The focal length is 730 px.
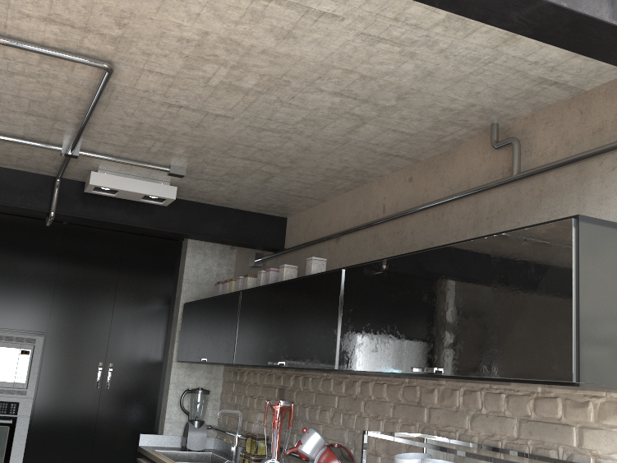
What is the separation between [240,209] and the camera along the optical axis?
4.61 metres

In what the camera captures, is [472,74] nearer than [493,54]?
No

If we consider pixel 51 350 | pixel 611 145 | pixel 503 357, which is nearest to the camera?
pixel 503 357

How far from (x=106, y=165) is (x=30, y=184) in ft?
1.89

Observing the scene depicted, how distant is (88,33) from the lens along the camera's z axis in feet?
7.51

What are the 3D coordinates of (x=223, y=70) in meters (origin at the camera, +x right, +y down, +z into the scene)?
(-0.29, -0.56, 2.49)

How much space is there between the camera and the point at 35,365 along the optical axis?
5.07 meters

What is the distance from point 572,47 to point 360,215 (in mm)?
2195

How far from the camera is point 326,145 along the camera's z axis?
3.20m

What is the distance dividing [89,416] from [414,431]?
2944mm

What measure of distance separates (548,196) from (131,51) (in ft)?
4.91

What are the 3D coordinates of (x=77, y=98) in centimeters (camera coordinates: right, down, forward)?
(-92, -53, 288)

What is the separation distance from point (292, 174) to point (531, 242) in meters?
1.91

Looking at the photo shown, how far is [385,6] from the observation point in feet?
6.45

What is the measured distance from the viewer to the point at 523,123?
8.76ft

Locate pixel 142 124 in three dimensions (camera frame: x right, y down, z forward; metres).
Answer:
(-0.72, -0.46, 3.13)

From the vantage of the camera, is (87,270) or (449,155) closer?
(449,155)

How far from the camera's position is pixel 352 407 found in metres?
3.54

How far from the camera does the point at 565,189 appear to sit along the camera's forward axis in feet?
7.94

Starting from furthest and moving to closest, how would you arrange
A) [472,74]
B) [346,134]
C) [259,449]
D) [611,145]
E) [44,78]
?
1. [259,449]
2. [346,134]
3. [44,78]
4. [472,74]
5. [611,145]

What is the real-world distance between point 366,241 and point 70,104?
1.56 m

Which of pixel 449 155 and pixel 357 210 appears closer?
pixel 449 155

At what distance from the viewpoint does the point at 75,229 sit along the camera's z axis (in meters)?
5.31
